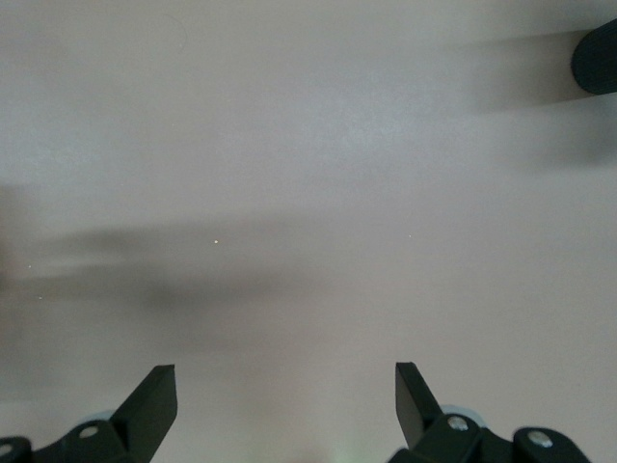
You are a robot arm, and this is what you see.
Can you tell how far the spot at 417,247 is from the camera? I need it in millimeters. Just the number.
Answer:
607
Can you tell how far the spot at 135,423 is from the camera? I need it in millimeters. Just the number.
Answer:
118
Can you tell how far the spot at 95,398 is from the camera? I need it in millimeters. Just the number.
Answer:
655
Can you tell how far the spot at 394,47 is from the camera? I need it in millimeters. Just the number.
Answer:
556
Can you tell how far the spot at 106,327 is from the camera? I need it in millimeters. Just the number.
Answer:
632
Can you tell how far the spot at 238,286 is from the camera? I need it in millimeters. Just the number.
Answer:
619
